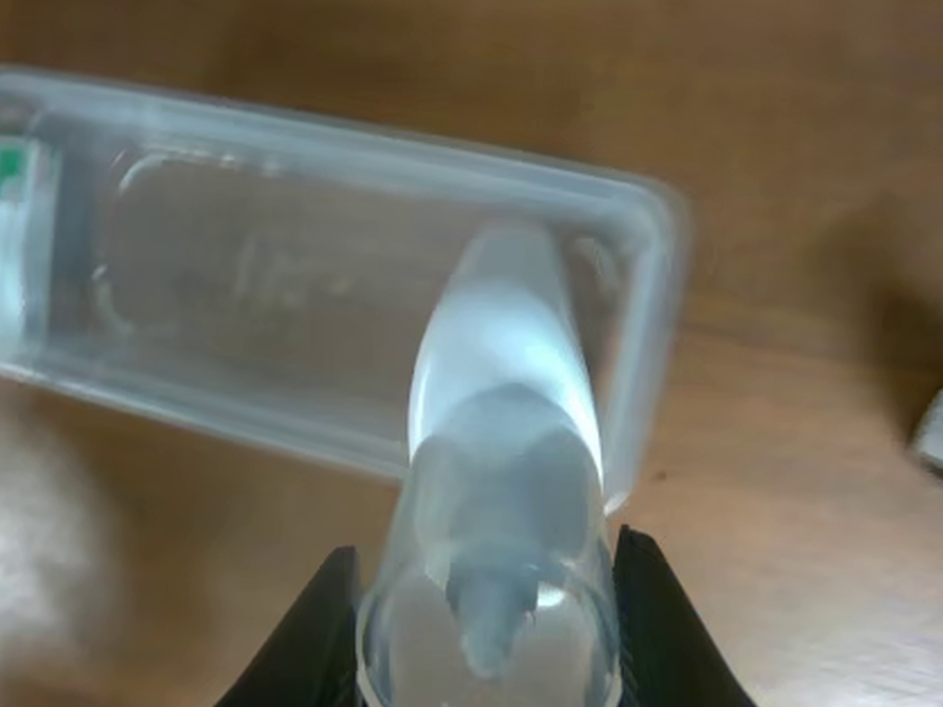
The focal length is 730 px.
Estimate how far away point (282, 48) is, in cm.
40.6
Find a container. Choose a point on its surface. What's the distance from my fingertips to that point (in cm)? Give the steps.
Where the fingertips would meet: pixel (442, 585), depth ≈ 9.5 cm
Container: pixel (203, 244), depth ≈ 41.4 cm
Ahead = object depth - fingertip depth = 41.4 - 9.5 = 31.9 cm
Right of the fingertips ≈ -13.6 cm
Down from the fingertips ≈ -7.6 cm
Total distance = sqrt(ahead^2 + right^2 + down^2) = sqrt(31.9^2 + (-13.6)^2 + (-7.6)^2) = 35.5 cm
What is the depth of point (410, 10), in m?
0.393
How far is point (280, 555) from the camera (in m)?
0.404
